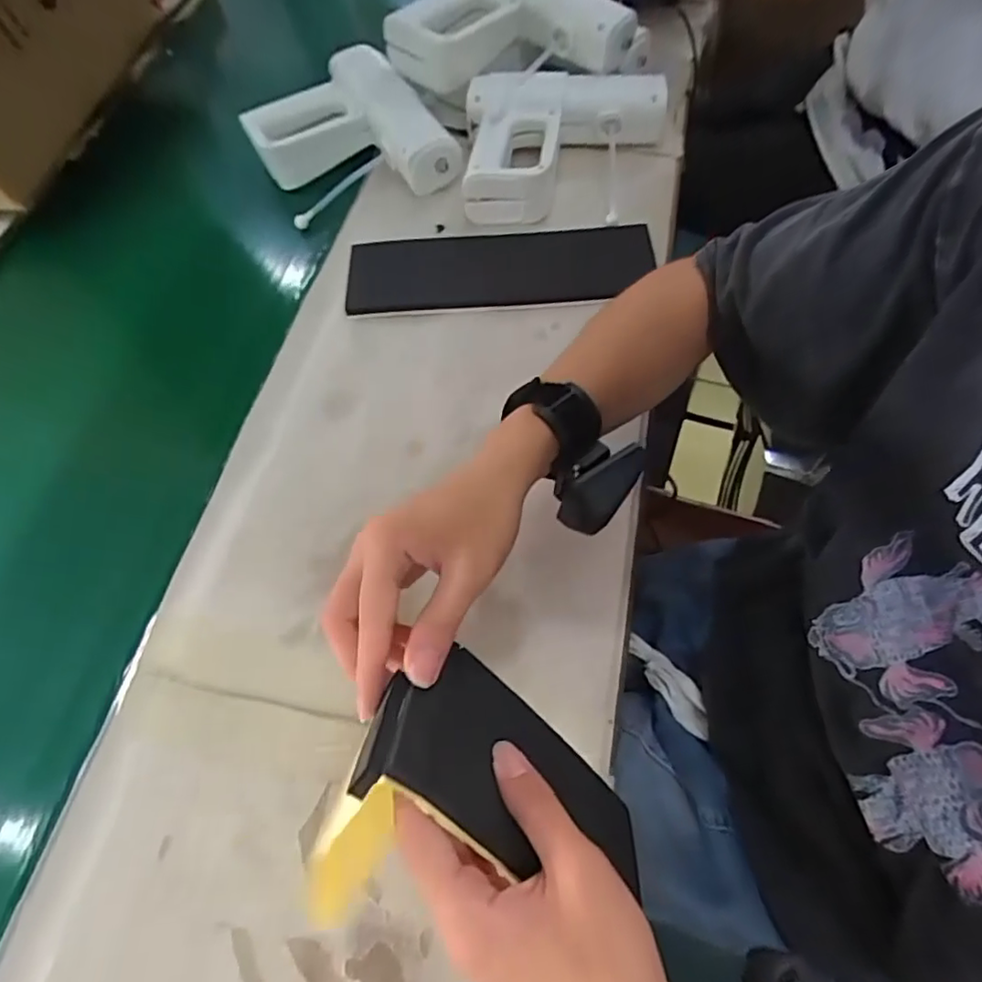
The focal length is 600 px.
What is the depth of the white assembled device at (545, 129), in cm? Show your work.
Edges: (466, 114), (667, 114)
True size ≈ 20.8 cm
Size in the image = 667 − 466 = 201 px
Distance from the camera = focal length × true size / size in the image = 600 × 20.8 / 201 = 62.1 cm
